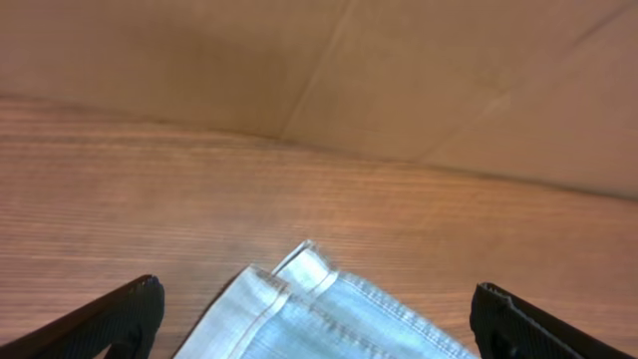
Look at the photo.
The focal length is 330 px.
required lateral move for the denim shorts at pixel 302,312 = left
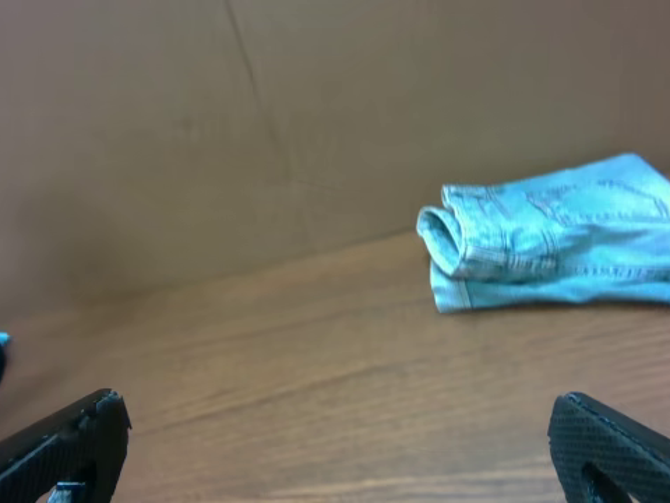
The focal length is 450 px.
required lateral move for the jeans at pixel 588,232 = right
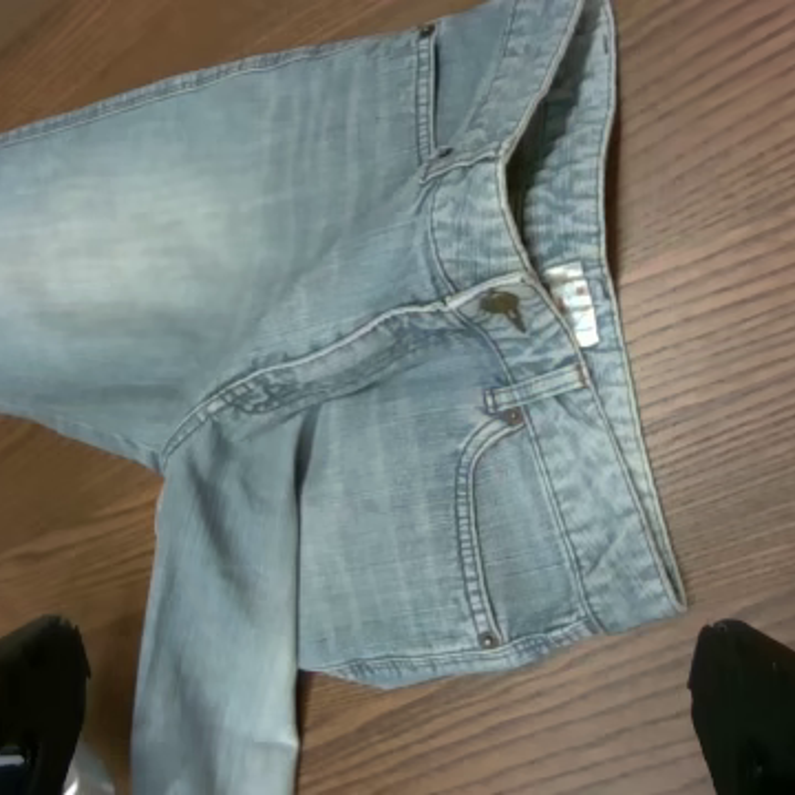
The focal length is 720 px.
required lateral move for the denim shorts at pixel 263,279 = left
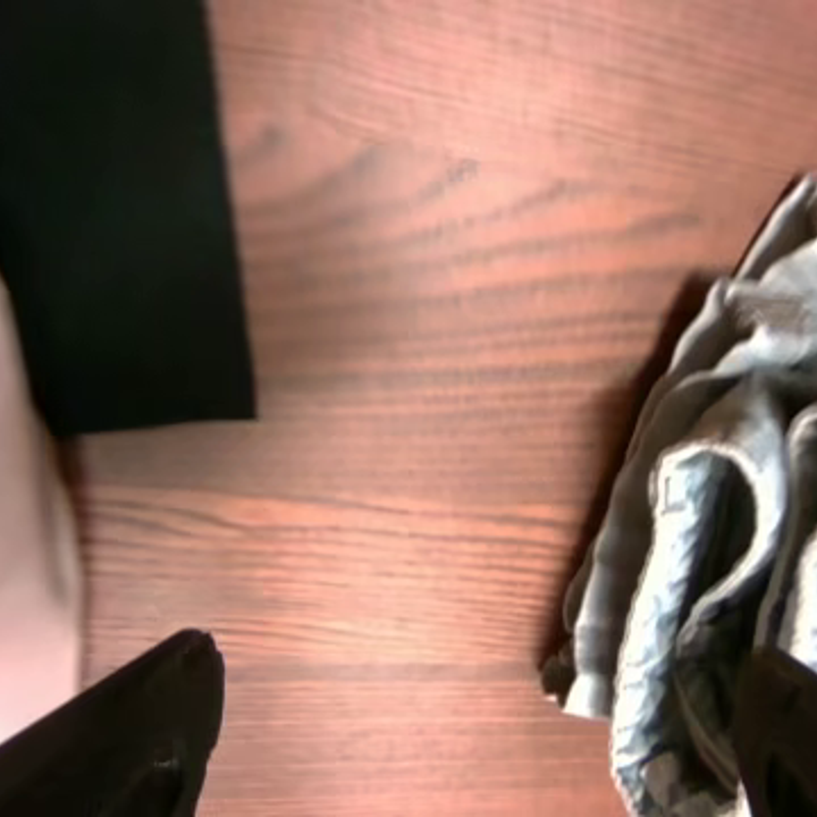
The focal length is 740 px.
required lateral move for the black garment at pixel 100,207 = left
